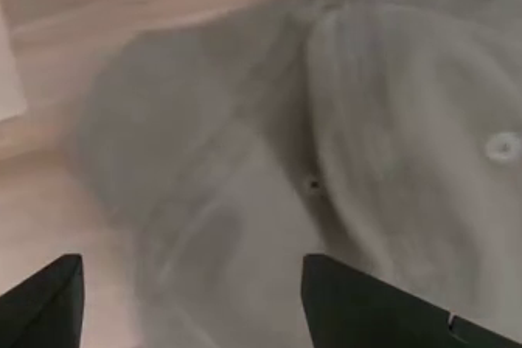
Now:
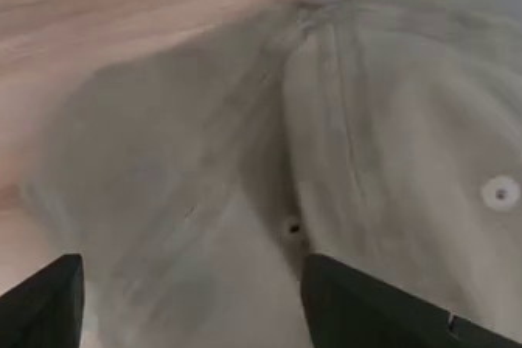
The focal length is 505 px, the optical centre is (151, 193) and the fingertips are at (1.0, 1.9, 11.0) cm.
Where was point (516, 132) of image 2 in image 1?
[518, 92]
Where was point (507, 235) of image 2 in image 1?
[509, 185]
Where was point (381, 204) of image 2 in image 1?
[394, 158]
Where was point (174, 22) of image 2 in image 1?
[207, 0]
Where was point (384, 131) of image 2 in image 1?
[399, 92]
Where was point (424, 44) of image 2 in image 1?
[435, 17]
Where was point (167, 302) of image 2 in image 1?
[194, 244]
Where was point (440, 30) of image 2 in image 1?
[449, 4]
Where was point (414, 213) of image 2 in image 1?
[424, 165]
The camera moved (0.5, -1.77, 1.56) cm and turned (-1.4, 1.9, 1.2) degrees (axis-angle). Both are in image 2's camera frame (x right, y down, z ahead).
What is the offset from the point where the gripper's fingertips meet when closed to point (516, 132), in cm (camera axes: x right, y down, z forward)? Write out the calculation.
Match in image 1: (518, 92)
Lens distortion: small
With the camera's turn undone = (518, 92) rotated by (1.4, -1.9, -1.2) degrees = (493, 74)
Shift in y = 74 − 132 = -58 px
Pixels from centre = 74 − 193 = -119 px
Depth = (focal length × move down − pixels from centre × move ahead) ÷ shift = (505 × (-1.77) − (-119) × 1.56) ÷ (-58) = (-893.85 − (-185.64)) ÷ (-58) = -708.21 ÷ (-58) = 12.2 cm
Right of the camera = (x − centre x) × depth ÷ focal length = (516 − 151) × 12.2 ÷ 505 = 8.8 cm
Down from the camera = (y − centre y) × depth ÷ focal length = (132 − 193) × 12.2 ÷ 505 = -1.5 cm
From the fingertips = (right, down, depth) − fingertips = (8.8, -1.5, 12.2) − (1.0, 1.9, 11.0) = (7.8, -3.4, 1.2) cm
Would the fingertips close on that exact spot? no
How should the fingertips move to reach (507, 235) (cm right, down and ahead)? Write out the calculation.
Match in image 1: (509, 185)
Lens distortion: small
With the camera's turn undone = (509, 185) rotated by (1.4, -1.9, -1.2) degrees = (484, 166)
Shift in y = 166 − 235 = -69 px
Pixels from centre = 166 − 193 = -27 px
Depth = (focal length × move down − pixels from centre × move ahead) ÷ shift = (505 × (-1.77) − (-27) × 1.56) ÷ (-69) = (-893.85 − (-42.12)) ÷ (-69) = -851.73 ÷ (-69) = 12.3 cm
Right of the camera = (x − centre x) × depth ÷ focal length = (507 − 151) × 12.3 ÷ 505 = 8.7 cm
Down from the camera = (y − centre y) × depth ÷ focal length = (235 − 193) × 12.3 ÷ 505 = 1.0 cm
From the fingertips = (right, down, depth) − fingertips = (8.7, 1.0, 12.3) − (1.0, 1.9, 11.0) = (7.7, -0.9, 1.3) cm
Would the fingertips close on that exact spot? no
